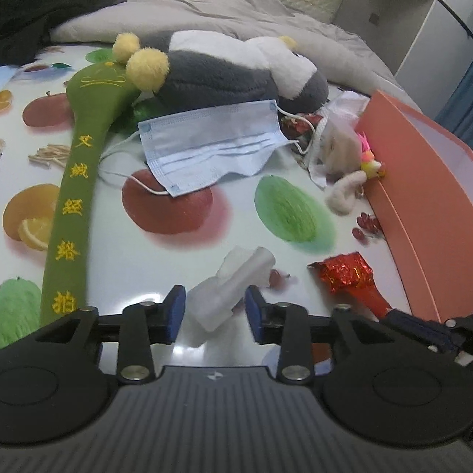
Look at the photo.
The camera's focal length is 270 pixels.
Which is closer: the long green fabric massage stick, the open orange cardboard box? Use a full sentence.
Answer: Depth-wise, of the long green fabric massage stick and the open orange cardboard box, the nearer is the long green fabric massage stick.
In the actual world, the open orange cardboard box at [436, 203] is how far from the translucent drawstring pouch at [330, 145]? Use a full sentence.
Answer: The segment joining the open orange cardboard box and the translucent drawstring pouch has a length of 0.147 metres.
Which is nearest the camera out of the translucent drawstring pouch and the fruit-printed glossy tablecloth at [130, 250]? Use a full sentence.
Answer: In the comparison between the translucent drawstring pouch and the fruit-printed glossy tablecloth, the closer to the camera is the fruit-printed glossy tablecloth.
